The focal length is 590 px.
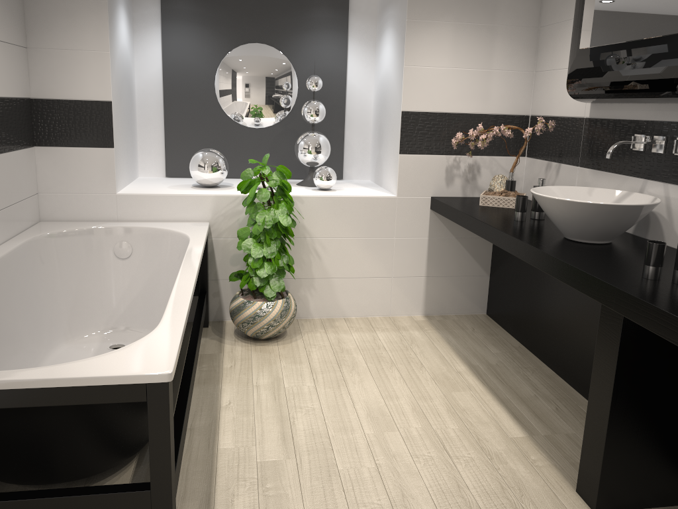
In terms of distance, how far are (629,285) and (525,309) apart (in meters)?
1.63

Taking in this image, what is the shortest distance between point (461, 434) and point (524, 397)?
54cm

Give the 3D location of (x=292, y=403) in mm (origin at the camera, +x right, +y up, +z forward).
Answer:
(-228, -819, 2861)

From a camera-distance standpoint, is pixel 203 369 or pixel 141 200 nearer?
pixel 203 369

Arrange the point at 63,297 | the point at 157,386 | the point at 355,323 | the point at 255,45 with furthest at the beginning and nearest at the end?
the point at 255,45 > the point at 355,323 > the point at 63,297 > the point at 157,386

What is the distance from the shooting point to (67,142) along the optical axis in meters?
3.51

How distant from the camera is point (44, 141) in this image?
11.4 ft

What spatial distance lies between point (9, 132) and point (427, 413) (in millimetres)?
2592

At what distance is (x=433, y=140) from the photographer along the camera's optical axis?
387 cm

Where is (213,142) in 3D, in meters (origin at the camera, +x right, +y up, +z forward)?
(-0.95, 0.70, 4.44)

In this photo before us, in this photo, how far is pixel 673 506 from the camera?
2196 millimetres

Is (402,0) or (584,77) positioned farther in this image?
(402,0)

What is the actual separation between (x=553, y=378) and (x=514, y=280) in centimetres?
75

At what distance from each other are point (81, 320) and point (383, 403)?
1.85 metres

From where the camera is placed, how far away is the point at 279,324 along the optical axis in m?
3.51

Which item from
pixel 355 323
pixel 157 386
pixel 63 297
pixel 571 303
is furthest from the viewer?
pixel 355 323

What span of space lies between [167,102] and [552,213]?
2.91m

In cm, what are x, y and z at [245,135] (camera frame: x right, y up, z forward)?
(-71, 76, 447)

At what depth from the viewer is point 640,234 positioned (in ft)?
9.41

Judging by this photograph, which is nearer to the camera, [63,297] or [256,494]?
[256,494]

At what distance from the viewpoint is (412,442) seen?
2560 mm

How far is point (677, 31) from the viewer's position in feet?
7.45

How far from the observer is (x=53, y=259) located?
130 inches
